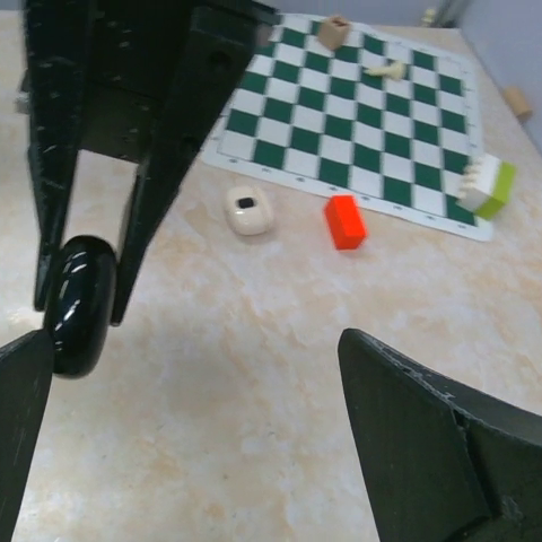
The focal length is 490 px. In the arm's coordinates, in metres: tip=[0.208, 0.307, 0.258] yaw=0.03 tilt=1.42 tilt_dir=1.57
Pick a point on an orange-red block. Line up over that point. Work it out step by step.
Orange-red block: pixel (346, 220)
Spot straight below the gripper: (140, 476)
Offset right in the image: about 0.181 m
Offset up in the image: about 0.234 m
Image right, in the arm's axes = (cos(yaw), sin(yaw)) = (cos(0.03), sin(0.03)) = (1.000, 0.030)
Image up, in the arm's axes = (-sin(yaw), cos(yaw)) = (-0.030, 1.000)
Move = offset right * image right + offset up * image up = 0.181 * (1.000, 0.030) + 0.234 * (-0.030, 1.000) = (0.174, 0.239) m
New position = tip + move = (0.208, 0.307) + (0.174, 0.239) = (0.382, 0.546) m
Distance to move = sqrt(0.174^2 + 0.239^2) = 0.296 m
Lined up before the move (within 0.02 m)? 0.296 >= 0.02, so no
